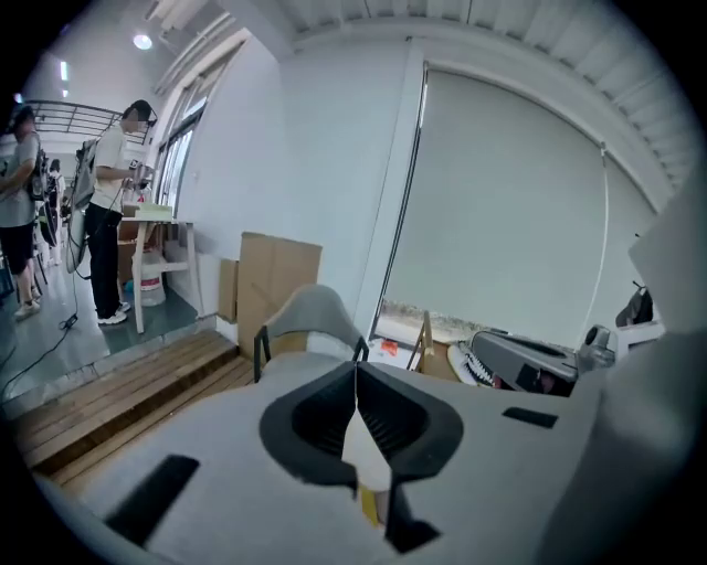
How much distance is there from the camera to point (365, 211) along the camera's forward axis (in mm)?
816

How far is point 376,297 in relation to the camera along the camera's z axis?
0.86m

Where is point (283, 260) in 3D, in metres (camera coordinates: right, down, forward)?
(-0.439, -0.132, 0.959)

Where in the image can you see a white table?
(165,224)

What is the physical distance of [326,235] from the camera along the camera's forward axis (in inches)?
35.18

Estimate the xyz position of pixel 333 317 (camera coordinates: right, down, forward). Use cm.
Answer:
(-12.8, 19.5, 92.2)

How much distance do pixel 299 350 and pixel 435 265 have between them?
103.3 centimetres

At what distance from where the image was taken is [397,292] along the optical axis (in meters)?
1.05

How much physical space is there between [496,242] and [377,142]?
901 millimetres

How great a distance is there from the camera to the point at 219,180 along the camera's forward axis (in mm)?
1053

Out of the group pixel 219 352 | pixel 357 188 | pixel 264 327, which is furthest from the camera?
pixel 219 352

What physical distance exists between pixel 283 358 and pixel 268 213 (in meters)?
0.88

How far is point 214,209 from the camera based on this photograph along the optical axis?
1110mm

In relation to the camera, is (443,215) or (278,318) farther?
(443,215)

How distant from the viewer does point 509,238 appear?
2.627 ft

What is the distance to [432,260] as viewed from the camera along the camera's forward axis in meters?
0.96

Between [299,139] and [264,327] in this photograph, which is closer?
[264,327]

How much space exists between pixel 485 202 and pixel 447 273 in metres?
0.50
